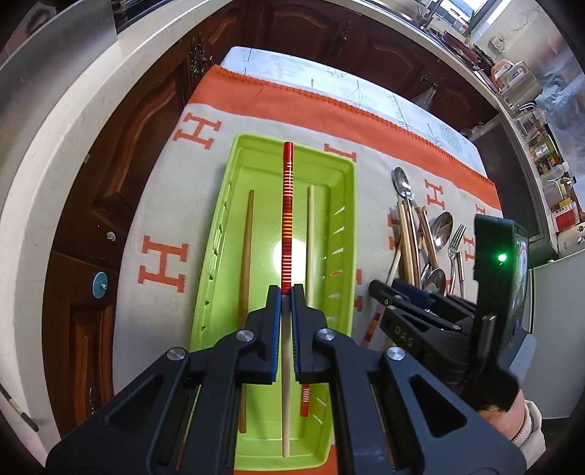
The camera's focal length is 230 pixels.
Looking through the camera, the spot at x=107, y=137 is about 174 mm away.
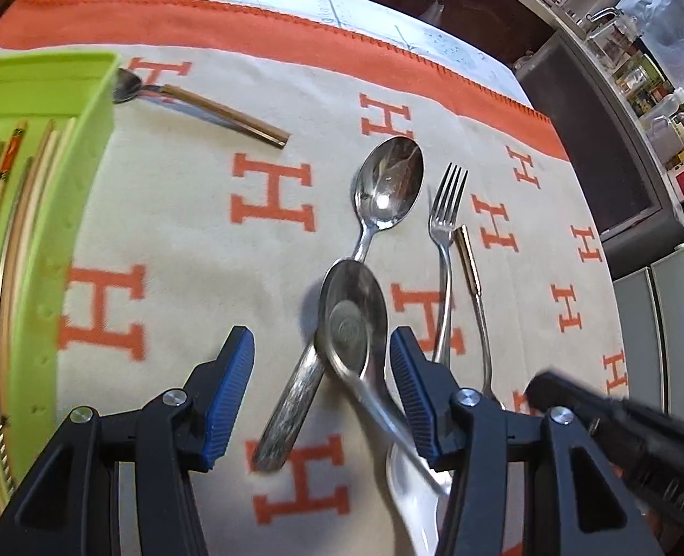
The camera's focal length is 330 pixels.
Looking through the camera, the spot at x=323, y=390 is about 156 mm away.
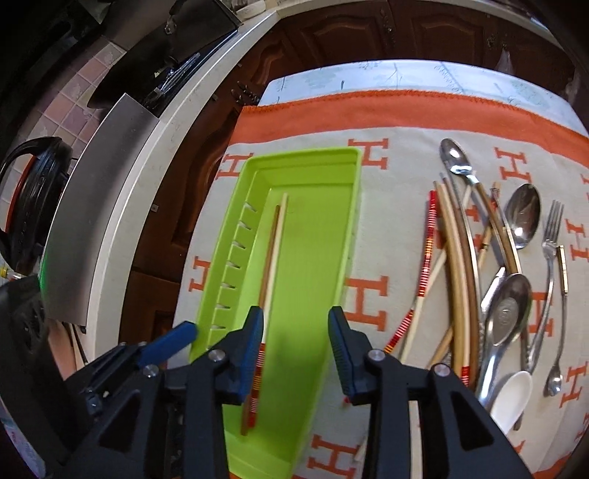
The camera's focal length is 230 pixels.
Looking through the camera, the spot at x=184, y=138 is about 296 mm away.
